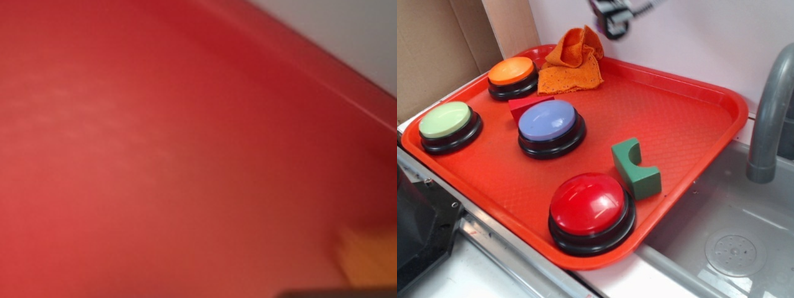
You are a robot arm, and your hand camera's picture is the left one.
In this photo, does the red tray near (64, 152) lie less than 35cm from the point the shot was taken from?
yes
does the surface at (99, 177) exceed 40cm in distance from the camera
no
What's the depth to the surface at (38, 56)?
17.5cm
